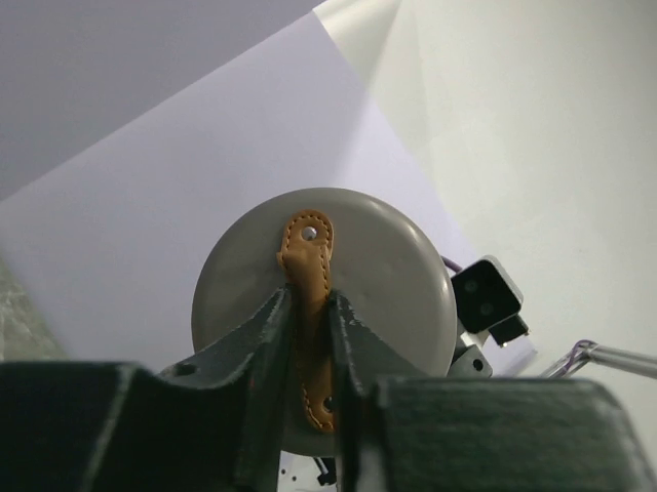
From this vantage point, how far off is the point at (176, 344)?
876 millimeters
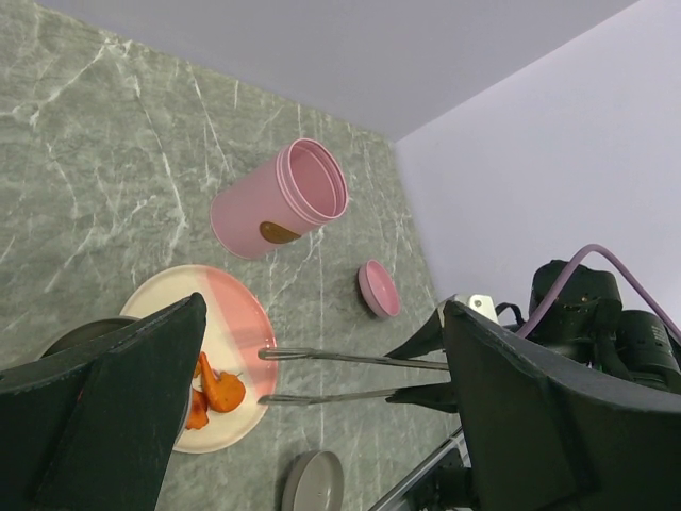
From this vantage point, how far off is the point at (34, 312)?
373 millimeters
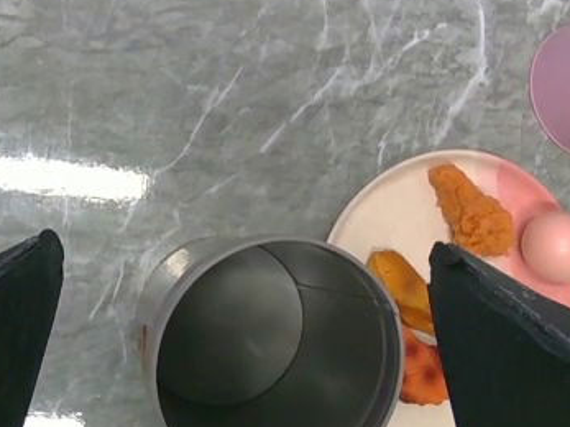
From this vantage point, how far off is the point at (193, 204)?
411 millimeters
